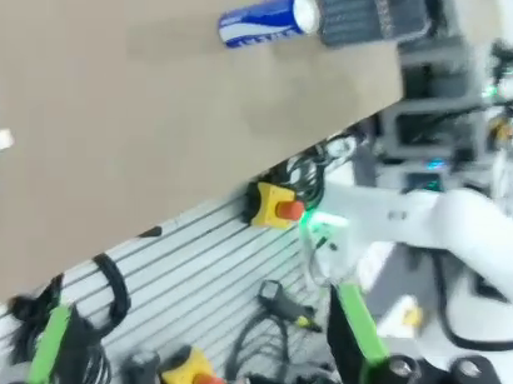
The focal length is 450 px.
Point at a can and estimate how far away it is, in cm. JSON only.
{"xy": [268, 20], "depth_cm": 53.4}
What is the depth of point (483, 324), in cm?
258.2
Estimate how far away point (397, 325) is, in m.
1.118
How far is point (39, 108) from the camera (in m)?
0.444
